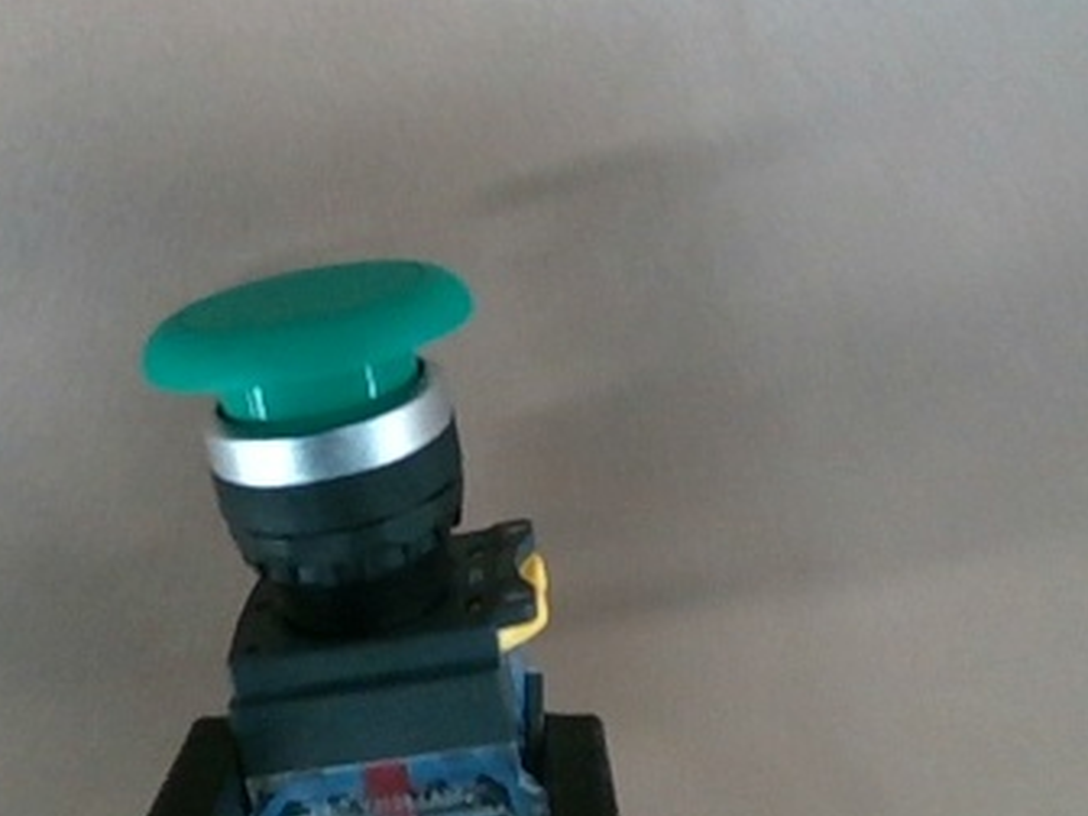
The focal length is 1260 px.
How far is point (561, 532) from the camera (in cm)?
20.8
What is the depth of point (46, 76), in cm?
19.4
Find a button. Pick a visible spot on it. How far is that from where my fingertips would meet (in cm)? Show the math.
Where the fingertips would meet: at (394, 782), depth ≈ 16.4 cm
Button: at (309, 341), depth ≈ 13.4 cm
Forward = object depth − fingertip depth = 13.4 − 16.4 = -3.0 cm
Right of the fingertips ≈ -0.7 cm
Down from the fingertips ≈ -5.8 cm
Distance = √(forward² + right² + down²) = √((-3.0)² + (-0.7)² + (-5.8)²) = 6.6 cm
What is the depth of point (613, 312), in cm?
19.9
